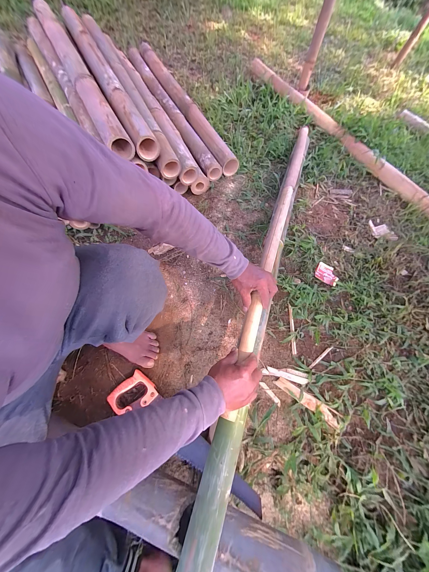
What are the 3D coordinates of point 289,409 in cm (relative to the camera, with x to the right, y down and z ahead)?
(23.2, 37.9, 57.4)

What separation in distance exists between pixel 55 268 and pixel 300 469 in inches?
29.21

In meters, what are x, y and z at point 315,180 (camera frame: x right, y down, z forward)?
(0.483, -0.505, 0.894)

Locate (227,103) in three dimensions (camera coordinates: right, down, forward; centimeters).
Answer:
(7.4, -107.6, 109.7)

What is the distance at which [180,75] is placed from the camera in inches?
50.74

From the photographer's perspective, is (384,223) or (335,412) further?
(384,223)

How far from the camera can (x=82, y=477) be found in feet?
0.691

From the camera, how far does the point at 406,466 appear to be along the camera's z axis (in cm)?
51.2

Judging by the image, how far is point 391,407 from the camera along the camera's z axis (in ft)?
1.811

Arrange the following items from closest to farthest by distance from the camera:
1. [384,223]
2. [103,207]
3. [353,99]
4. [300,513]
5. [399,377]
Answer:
[103,207]
[300,513]
[399,377]
[384,223]
[353,99]

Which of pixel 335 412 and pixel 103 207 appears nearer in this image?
pixel 103 207

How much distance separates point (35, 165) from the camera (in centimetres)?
16.8

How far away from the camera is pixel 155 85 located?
1.076 m

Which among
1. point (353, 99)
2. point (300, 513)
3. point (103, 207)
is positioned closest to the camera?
point (103, 207)

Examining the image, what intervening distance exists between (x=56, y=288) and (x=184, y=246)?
0.756 feet

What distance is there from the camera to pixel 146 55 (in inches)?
49.24

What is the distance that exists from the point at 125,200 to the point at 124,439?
32.7cm

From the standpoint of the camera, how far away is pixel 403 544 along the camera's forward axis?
1.499 feet

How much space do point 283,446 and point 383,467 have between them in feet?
0.925

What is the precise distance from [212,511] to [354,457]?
0.451 m

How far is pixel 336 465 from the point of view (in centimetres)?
52.0

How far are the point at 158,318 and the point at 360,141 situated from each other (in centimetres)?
128.5

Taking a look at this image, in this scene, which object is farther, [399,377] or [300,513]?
[399,377]
